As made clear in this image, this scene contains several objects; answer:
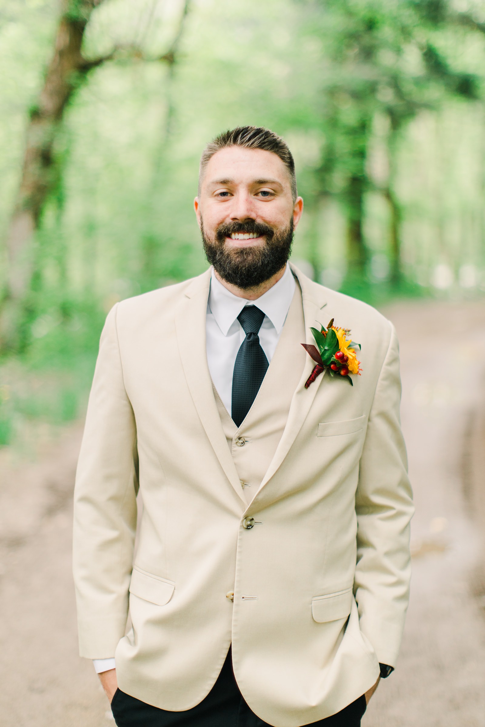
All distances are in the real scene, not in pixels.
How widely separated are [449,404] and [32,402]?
4404 millimetres

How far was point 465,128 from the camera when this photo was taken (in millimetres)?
7656

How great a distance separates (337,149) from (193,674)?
28.8 ft

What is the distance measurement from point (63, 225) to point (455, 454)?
5.29 m

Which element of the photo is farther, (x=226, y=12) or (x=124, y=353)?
(x=226, y=12)

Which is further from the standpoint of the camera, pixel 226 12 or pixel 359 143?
pixel 359 143

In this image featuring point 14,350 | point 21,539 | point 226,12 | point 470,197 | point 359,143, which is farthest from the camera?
point 470,197

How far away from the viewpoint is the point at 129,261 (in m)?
7.25

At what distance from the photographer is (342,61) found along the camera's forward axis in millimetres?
7727

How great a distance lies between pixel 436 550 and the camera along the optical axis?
146 inches

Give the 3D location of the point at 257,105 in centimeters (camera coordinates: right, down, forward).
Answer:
(21, -367, 740)

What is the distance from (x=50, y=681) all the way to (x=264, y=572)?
1.94 metres

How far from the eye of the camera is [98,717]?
251 centimetres

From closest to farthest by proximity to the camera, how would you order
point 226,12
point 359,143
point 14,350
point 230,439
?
point 230,439, point 14,350, point 226,12, point 359,143

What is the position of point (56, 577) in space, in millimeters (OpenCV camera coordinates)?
(-1220, 1407, 3424)

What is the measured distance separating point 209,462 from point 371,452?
0.54 m

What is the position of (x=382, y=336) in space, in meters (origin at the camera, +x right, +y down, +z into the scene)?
(0.46, -0.09, 1.71)

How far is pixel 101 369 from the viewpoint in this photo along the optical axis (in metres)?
1.65

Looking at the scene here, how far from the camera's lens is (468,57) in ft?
22.5

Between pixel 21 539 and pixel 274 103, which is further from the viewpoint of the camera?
pixel 274 103

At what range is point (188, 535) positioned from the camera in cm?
152

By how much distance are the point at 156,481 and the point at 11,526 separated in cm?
279

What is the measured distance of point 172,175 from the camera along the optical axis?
720 cm
